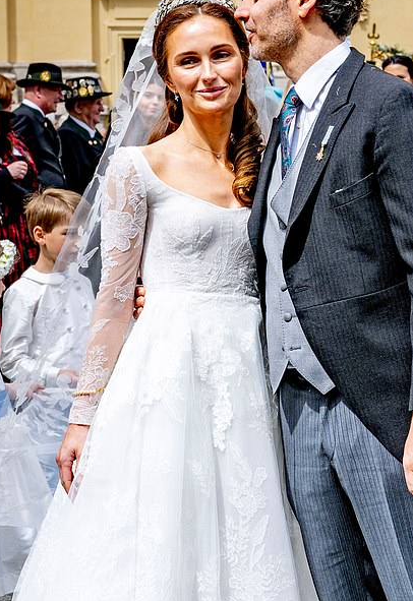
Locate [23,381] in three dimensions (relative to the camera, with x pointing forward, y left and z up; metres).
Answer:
(5.25, 0.73, -0.32)

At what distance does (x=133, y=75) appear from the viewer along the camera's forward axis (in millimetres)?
3808

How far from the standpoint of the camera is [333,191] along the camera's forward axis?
9.77ft

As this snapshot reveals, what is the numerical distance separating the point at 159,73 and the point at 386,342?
3.63 feet

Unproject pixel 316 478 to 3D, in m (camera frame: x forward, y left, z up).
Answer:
(3.15, -0.26, -0.43)

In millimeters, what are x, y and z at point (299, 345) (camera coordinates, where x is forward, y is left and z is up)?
(3110, -220, -106)

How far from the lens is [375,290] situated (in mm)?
2972

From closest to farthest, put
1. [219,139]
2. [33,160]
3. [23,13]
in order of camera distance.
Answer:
[219,139] < [33,160] < [23,13]

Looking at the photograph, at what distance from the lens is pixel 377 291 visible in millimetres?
2970

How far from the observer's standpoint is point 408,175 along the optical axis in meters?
2.86

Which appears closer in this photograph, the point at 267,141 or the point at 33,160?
the point at 267,141

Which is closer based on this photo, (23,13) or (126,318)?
(126,318)

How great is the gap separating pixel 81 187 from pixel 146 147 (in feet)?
20.5

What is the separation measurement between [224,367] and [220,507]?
347 mm

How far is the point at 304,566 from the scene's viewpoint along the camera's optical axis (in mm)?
3354

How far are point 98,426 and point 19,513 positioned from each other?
1.51m

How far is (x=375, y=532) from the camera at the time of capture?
9.91 ft

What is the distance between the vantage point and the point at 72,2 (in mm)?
16682

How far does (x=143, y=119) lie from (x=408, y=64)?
694 centimetres

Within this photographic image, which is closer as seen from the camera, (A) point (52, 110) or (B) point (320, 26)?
(B) point (320, 26)

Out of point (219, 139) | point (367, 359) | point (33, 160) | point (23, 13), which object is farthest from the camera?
point (23, 13)

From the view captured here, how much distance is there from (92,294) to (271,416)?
1.46 m

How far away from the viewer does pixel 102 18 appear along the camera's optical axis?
16937 mm
